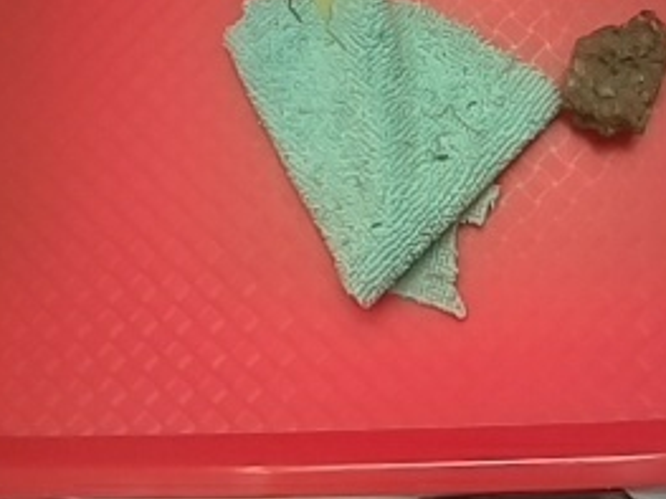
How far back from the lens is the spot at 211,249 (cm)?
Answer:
23.5
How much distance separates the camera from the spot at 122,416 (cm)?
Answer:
23.4
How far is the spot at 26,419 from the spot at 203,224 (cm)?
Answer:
7.3
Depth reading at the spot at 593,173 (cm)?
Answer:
22.3
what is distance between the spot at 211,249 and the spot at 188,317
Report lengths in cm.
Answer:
2.0
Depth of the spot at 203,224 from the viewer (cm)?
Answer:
23.6
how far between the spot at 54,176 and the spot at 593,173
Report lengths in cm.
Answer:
15.1
